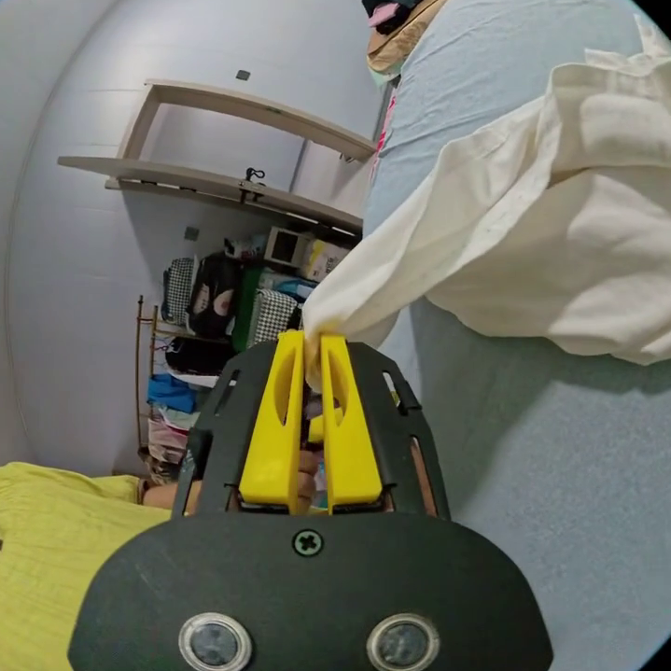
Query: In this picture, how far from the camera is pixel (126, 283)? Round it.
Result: 6 feet
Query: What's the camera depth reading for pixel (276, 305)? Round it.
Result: 5 feet
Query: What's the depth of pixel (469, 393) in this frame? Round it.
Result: 1 foot
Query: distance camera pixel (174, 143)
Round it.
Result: 6 feet
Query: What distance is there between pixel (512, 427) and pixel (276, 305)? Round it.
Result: 4 feet
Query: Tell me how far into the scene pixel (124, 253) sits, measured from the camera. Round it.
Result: 6 feet
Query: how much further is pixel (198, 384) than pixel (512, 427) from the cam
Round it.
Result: 5 feet
